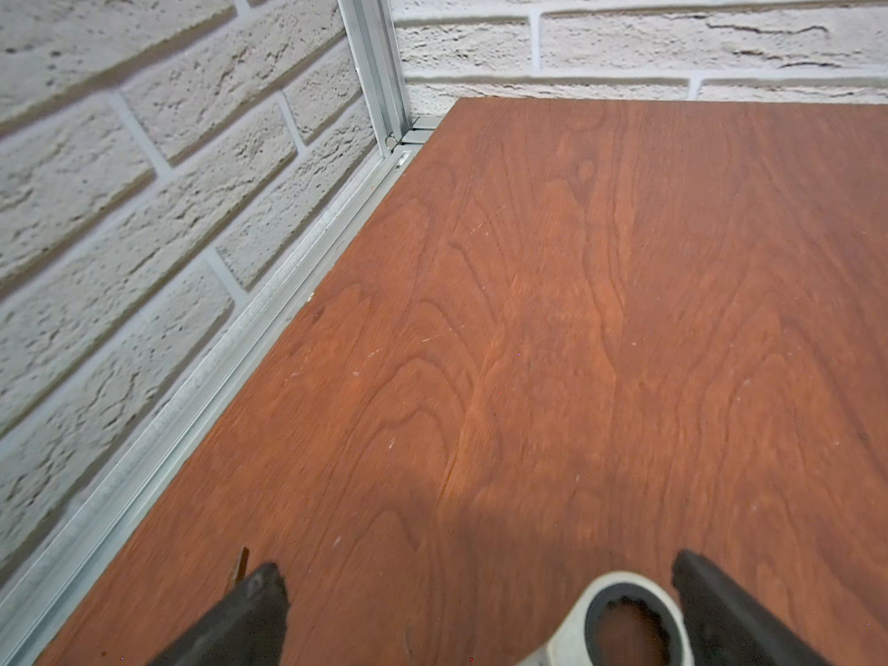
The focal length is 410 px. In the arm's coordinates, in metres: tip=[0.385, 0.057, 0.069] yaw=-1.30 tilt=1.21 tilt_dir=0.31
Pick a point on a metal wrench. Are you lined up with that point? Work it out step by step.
Metal wrench: pixel (633, 633)
Going straight down, the gripper lands at: (504, 624)
Offset right in the image ≈ 0.043 m
Offset up in the image ≈ -0.004 m
Image right, in the arm's axes = (cos(yaw), sin(yaw)) = (cos(-1.30), sin(-1.30)) = (0.267, -0.964)
Image up, in the arm's axes = (-sin(yaw), cos(yaw)) = (0.964, 0.267)
Move = offset right · image right + offset up · image up = 0.043 · (0.267, -0.964) + (-0.004) · (0.964, 0.267) = (0.008, -0.043) m
New position = tip + move = (0.385, 0.057) + (0.008, -0.043) = (0.393, 0.014) m
Distance to move = √(0.008² + (-0.043)²) = 0.044 m
Lined up (within 0.02 m)? 0.044 ≥ 0.02, so no
